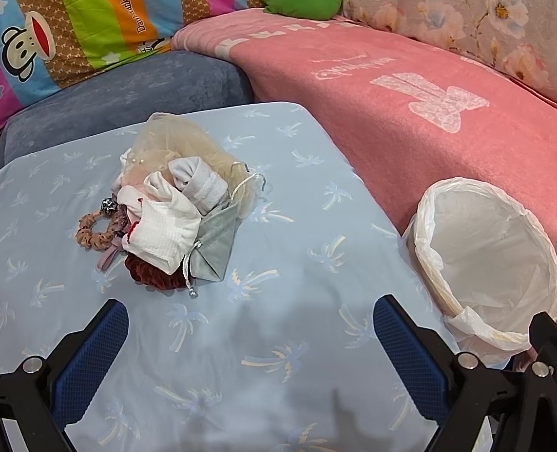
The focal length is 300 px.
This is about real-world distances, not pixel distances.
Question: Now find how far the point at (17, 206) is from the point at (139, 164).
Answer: about 12.1 inches

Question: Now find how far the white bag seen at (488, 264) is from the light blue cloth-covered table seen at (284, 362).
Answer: about 15.7 inches

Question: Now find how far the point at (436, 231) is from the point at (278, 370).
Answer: about 13.5 inches

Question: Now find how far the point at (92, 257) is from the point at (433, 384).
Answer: about 14.3 inches

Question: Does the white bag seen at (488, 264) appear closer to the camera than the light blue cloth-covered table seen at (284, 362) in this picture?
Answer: no

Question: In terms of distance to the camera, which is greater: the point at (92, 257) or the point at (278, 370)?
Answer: the point at (92, 257)

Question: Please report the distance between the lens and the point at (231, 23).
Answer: about 36.0 inches

